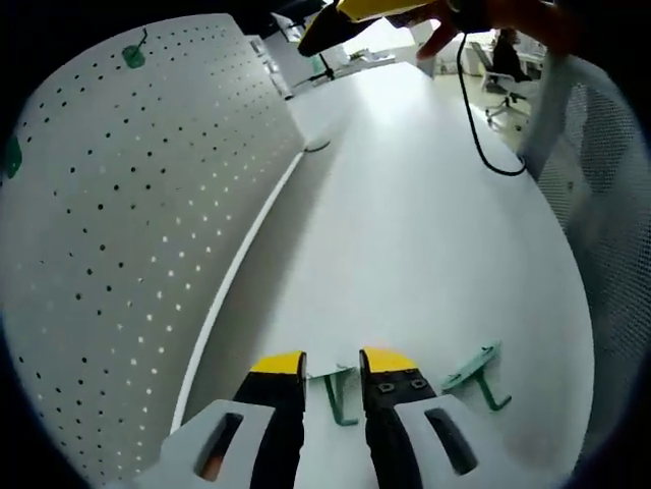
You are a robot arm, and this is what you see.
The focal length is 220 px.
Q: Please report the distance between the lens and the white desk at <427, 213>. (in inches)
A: 7.6
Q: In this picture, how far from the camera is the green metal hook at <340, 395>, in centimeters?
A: 12.6
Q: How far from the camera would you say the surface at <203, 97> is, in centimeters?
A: 19.7
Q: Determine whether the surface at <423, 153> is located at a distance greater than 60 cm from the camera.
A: no
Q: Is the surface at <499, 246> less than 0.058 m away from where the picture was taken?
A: no
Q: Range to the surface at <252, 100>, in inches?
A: 11.1
